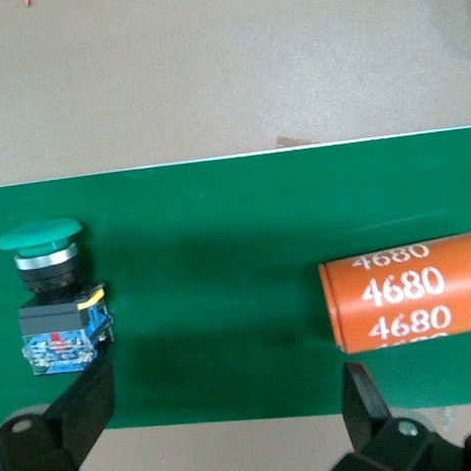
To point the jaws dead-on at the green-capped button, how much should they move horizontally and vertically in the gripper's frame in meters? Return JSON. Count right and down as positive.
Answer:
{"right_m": -0.095, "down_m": -0.052}
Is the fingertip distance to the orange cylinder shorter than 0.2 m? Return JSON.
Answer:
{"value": true}
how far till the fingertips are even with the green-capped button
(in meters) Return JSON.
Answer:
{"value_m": 0.037}
